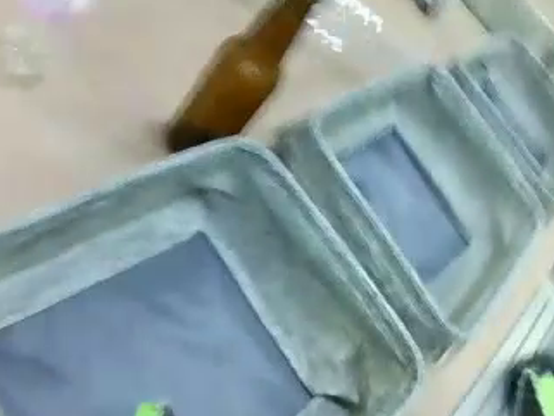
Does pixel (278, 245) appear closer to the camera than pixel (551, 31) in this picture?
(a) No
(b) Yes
b
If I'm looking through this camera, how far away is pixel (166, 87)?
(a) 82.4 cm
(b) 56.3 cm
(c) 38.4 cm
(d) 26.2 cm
b
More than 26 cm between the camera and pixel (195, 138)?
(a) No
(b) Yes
b
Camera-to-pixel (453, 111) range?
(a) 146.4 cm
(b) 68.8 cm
b
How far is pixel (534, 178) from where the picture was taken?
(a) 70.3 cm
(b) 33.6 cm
a
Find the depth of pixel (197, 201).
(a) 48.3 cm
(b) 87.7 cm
a
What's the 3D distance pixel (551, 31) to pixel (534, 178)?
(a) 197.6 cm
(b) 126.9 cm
b
